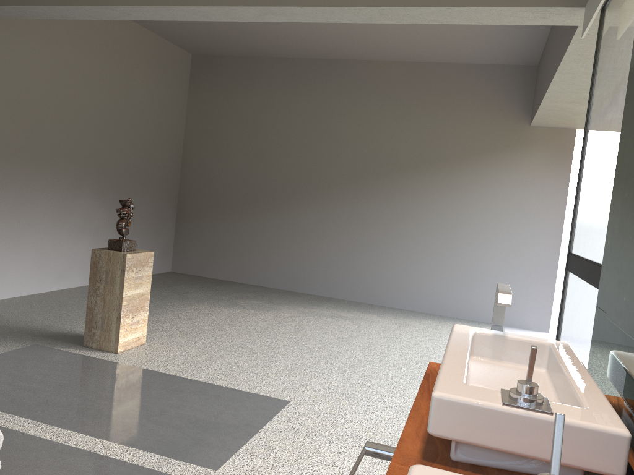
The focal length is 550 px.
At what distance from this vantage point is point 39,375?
10.6ft

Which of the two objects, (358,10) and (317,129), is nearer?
(358,10)

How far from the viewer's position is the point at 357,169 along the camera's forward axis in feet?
22.5

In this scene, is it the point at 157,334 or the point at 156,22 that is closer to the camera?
the point at 157,334

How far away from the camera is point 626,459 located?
97 centimetres

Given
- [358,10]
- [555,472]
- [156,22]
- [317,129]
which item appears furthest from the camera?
[317,129]

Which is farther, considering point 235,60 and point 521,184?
point 235,60

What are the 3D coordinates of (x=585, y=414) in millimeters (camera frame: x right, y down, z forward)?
(505, 344, 1033)

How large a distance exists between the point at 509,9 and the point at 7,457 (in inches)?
125

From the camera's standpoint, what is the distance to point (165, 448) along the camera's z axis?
251 centimetres

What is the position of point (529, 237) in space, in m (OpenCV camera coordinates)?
(2.43, 0.06, 6.28)

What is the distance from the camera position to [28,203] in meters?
5.13

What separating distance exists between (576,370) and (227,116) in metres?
6.55

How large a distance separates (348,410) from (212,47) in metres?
5.34

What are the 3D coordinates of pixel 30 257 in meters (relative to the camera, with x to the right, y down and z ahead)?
(-2.73, 0.24, 5.23)

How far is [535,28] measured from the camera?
199 inches

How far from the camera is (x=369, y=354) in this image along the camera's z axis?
4.50 meters

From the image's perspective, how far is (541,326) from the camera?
20.6ft

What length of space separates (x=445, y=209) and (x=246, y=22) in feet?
10.2

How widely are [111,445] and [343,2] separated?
259 cm

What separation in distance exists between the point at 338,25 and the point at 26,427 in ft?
15.0

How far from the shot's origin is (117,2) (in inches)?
140

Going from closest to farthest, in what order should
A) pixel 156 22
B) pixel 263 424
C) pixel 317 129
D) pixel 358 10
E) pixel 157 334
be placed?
pixel 263 424 < pixel 358 10 < pixel 157 334 < pixel 156 22 < pixel 317 129
